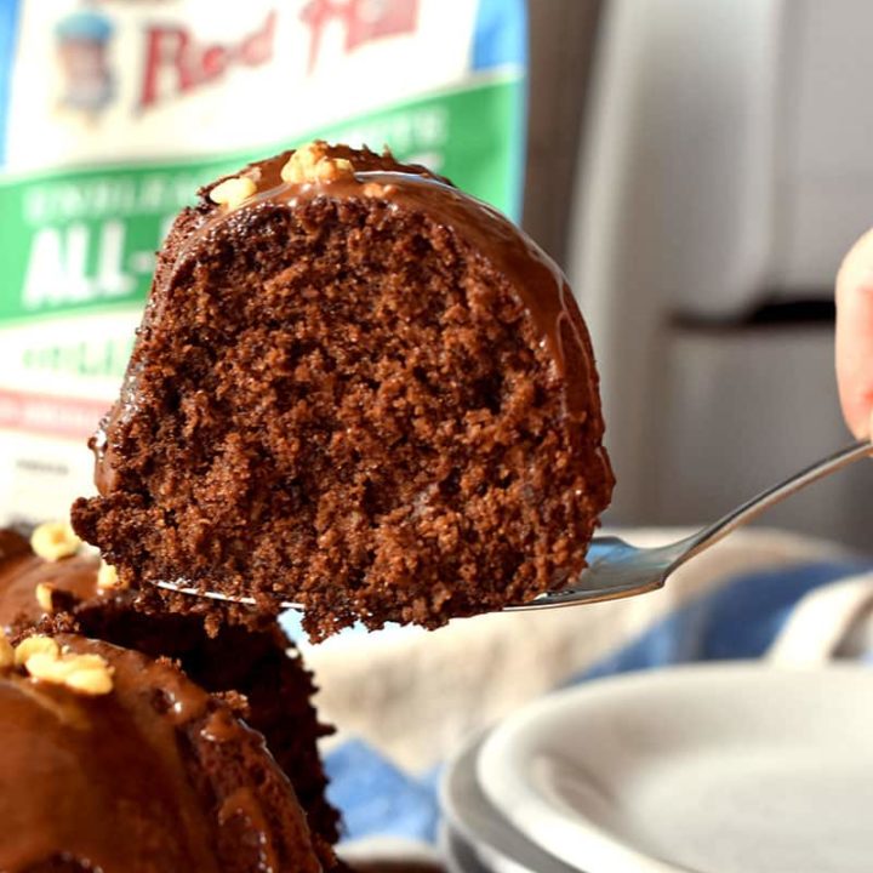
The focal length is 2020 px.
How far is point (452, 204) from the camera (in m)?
0.322
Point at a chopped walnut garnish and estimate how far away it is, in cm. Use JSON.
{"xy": [64, 666], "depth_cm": 30.6}
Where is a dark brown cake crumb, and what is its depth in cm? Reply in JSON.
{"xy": [353, 408], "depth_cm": 32.8}
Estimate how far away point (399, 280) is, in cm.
32.1
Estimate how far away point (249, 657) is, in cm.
37.4
